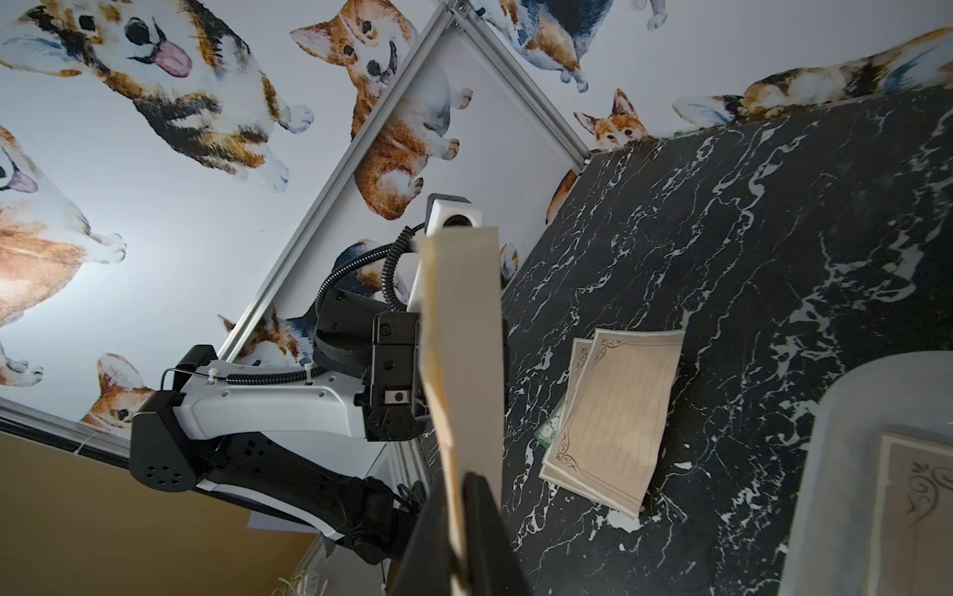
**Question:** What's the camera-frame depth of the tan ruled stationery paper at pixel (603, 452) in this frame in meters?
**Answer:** approx. 0.383 metres

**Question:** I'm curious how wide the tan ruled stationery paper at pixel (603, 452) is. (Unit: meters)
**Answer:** approx. 0.117 metres

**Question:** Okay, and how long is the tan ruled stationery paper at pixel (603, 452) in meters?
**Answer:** approx. 0.183 metres

